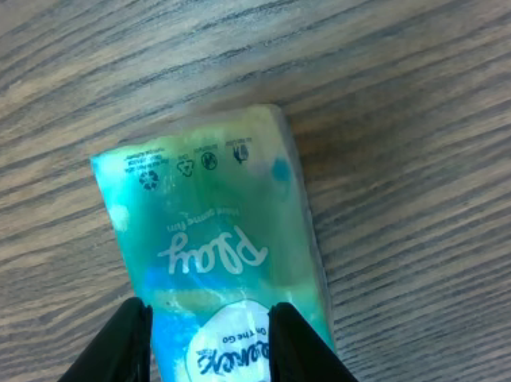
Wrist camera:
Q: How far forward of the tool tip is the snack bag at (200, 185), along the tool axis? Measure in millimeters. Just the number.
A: 12
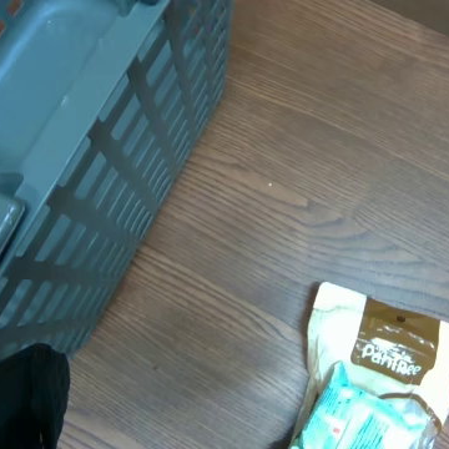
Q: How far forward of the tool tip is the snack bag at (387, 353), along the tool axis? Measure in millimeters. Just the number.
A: 196
